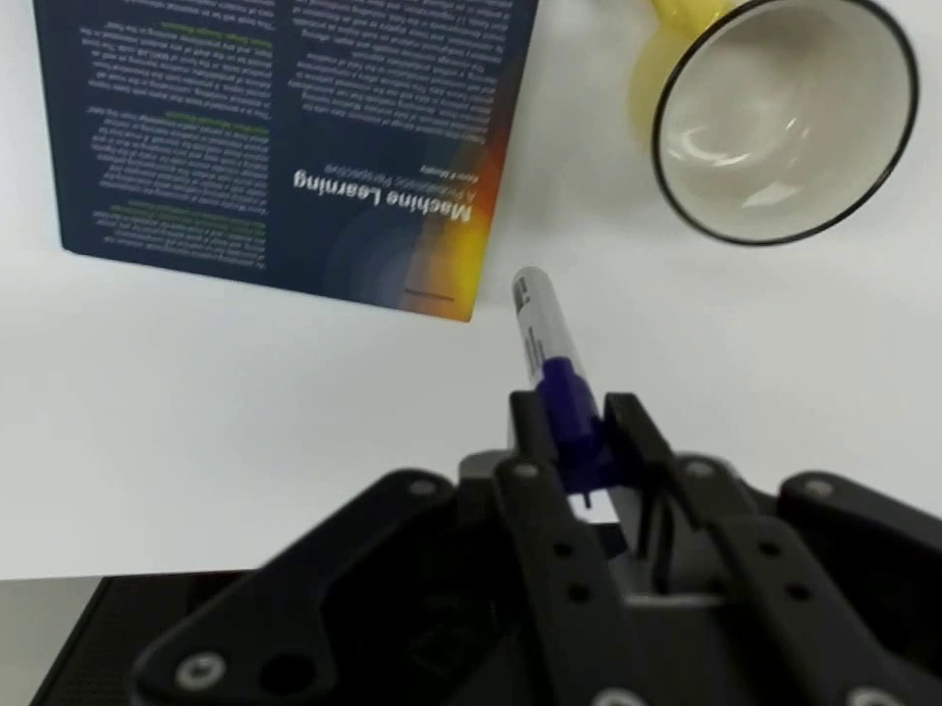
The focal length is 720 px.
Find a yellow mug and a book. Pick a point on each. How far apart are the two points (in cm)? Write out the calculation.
Yellow mug: at (772, 79), depth: about 30.6 cm
Book: at (280, 128), depth: about 32.2 cm
Difference across the image: about 21.4 cm
Depth difference = 32.2 - 30.6 = 1.6 cm
Total distance = sqrt(difference across the image^2 + depth difference^2) = sqrt(21.4^2 + 1.6^2) = 21.5 cm
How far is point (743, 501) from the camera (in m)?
0.118
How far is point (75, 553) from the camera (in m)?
0.524
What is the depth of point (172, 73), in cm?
31.1
